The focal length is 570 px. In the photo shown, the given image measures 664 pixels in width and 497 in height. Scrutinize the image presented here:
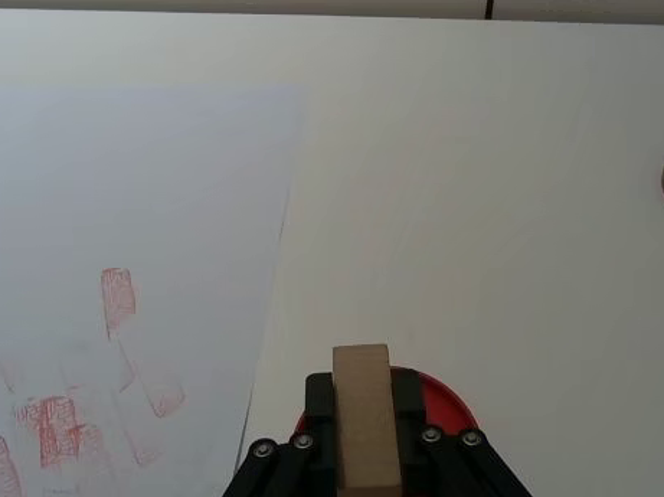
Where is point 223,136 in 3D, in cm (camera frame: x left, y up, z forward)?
(6.4, 6.7, 34.1)

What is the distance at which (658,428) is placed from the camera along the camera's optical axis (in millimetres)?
232

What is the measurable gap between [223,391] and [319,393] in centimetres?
11.6

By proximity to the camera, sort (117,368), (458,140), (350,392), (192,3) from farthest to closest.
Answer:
(192,3) → (458,140) → (117,368) → (350,392)

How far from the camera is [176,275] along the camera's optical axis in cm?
29.1

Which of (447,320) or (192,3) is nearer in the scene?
(447,320)

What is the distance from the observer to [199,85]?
36.5cm

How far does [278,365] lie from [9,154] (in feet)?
0.692

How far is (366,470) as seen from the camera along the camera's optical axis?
145 millimetres

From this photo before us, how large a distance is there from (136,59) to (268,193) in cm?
15.0

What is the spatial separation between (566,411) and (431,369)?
0.199ft

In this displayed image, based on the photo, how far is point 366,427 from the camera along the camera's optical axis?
15.1cm

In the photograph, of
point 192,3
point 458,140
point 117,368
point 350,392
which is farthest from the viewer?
point 192,3

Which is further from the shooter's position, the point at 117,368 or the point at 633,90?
the point at 633,90

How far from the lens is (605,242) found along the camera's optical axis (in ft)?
0.949

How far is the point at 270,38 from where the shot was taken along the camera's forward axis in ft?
1.288

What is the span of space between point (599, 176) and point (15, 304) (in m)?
0.317

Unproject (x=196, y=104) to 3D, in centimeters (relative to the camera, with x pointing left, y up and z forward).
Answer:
(8.4, 9.0, 35.6)

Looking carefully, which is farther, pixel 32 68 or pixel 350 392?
pixel 32 68

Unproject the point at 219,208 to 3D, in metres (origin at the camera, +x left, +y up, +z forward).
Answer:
(0.061, 0.022, 0.313)

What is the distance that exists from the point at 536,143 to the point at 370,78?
11.2cm

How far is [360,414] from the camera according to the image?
15.3 cm

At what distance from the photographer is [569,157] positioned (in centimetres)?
32.2
